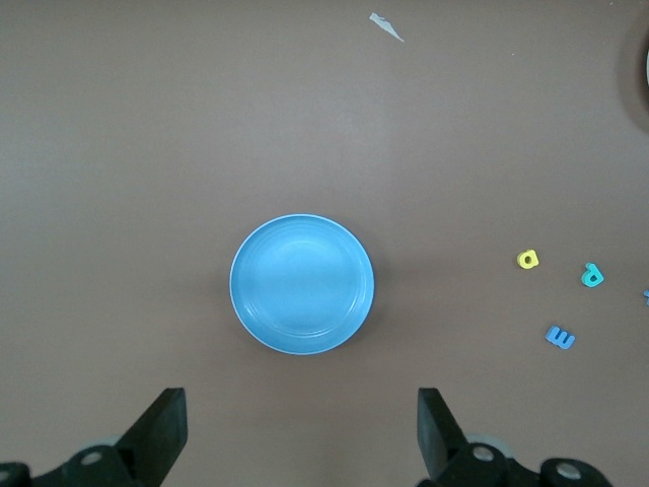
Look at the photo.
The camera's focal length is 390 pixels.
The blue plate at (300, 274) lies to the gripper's left.
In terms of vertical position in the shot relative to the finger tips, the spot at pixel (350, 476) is further down.
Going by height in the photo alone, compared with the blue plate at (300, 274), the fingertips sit lower.
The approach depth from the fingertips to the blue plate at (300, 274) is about 39cm.
